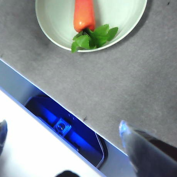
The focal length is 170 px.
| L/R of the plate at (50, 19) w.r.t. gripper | left |
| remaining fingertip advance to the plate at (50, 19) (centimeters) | 26.9 |
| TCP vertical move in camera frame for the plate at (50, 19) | up |
